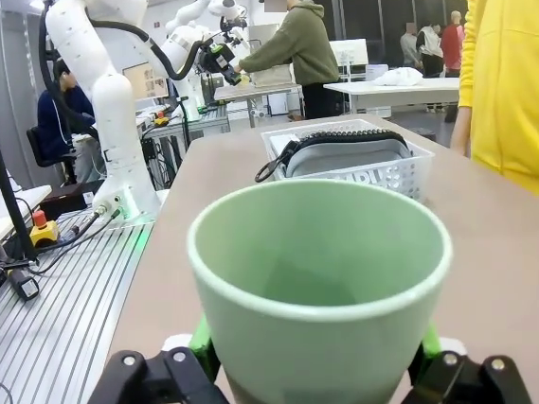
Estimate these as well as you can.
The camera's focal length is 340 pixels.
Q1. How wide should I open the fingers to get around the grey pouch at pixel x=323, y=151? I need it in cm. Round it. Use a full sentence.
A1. A grasp on the grey pouch at pixel x=323, y=151 requires a jaw opening of about 5cm.

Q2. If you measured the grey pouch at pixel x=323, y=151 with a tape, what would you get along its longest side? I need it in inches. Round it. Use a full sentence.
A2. Taking its longest dimension, the grey pouch at pixel x=323, y=151 measures about 7in.

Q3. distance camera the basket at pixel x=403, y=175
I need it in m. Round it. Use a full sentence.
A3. The basket at pixel x=403, y=175 has a depth from the camera of 0.44m.

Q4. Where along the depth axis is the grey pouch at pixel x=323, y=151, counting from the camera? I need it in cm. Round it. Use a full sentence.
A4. The camera is separated from the grey pouch at pixel x=323, y=151 by 45cm.

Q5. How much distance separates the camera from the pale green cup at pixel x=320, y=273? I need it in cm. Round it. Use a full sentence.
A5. The camera is separated from the pale green cup at pixel x=320, y=273 by 14cm.

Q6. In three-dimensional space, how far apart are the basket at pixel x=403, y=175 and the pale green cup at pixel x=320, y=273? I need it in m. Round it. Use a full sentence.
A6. Going straight from the basket at pixel x=403, y=175 to the pale green cup at pixel x=320, y=273 covers 0.34m.

